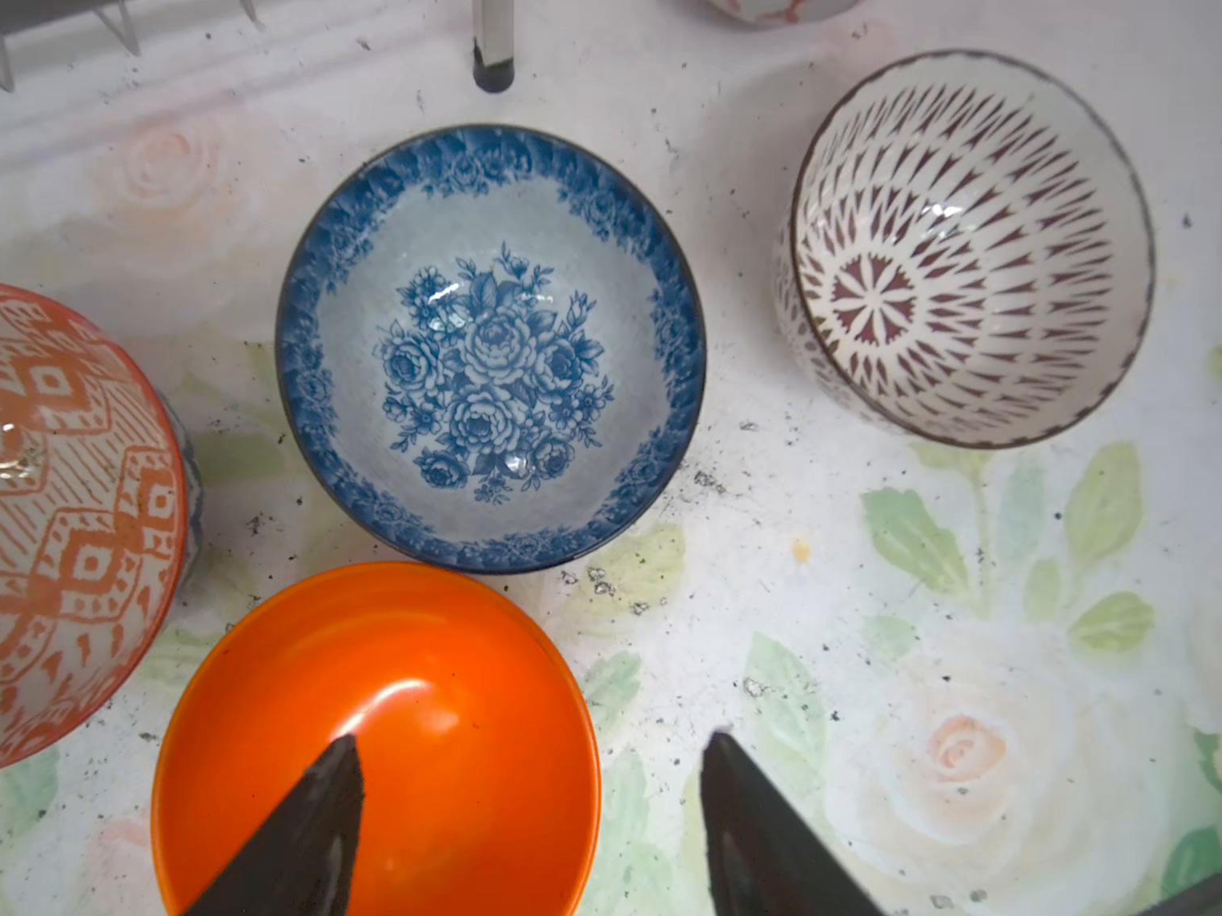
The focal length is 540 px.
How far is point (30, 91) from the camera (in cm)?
20.0
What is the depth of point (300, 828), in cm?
7.2
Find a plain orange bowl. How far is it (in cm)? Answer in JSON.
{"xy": [395, 655], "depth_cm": 18.5}
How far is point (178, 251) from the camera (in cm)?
20.1
